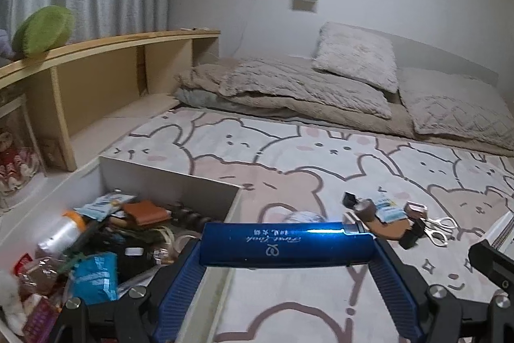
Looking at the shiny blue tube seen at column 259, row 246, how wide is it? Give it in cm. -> 2.0 cm.
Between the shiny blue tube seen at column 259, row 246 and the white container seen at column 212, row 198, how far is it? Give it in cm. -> 24.2 cm.
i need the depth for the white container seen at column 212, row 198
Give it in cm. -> 33.1 cm.
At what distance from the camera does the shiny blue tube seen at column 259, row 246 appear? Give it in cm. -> 10.5 cm.
